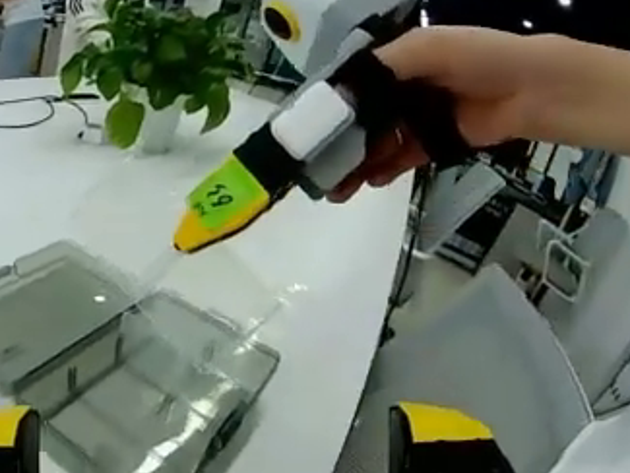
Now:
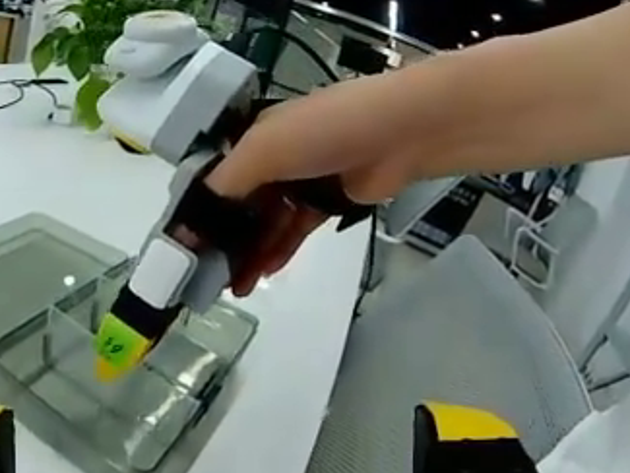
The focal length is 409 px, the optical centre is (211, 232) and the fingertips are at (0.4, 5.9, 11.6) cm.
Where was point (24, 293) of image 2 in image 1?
[50, 325]
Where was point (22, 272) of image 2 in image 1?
[49, 302]
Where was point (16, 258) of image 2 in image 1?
[43, 288]
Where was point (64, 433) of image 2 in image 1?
[86, 466]
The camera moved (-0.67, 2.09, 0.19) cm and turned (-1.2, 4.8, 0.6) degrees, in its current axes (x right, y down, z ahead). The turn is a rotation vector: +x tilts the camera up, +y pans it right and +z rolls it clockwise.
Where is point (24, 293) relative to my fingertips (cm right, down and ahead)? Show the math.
Match in image 1: (50, 325)
Lens distortion: too large to triangulate
Estimated depth: about 27.5 cm
Right of the camera: about -13.7 cm
Down from the camera: about 4.5 cm
Offset = (right, down, depth) - fingertips = (-13.7, 4.5, 27.5) - (0.4, 5.9, 11.6) = (-14.1, -1.4, 15.9) cm
Between the fingers? no
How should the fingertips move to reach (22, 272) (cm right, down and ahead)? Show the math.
Match in image 1: (49, 302)
Lens distortion: too large to triangulate
Estimated depth: about 29.9 cm
Right of the camera: about -15.0 cm
Down from the camera: about 3.2 cm
Offset = (right, down, depth) - fingertips = (-15.0, 3.2, 29.9) - (0.4, 5.9, 11.6) = (-15.4, -2.7, 18.3) cm
Between the fingers? no
